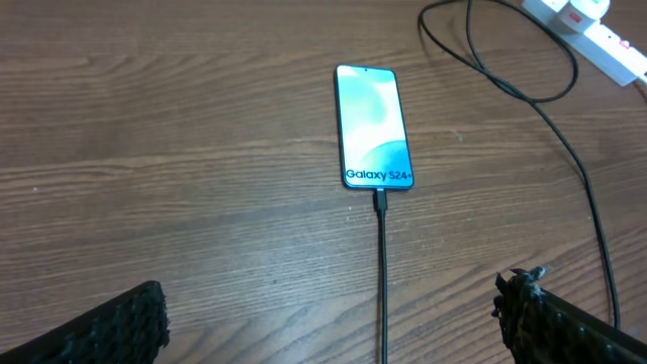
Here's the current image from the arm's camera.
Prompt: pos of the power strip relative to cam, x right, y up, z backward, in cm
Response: (42.4, 19.4, -48.3)

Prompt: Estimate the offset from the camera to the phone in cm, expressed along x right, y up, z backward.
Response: (5.5, 2.7, -34.5)

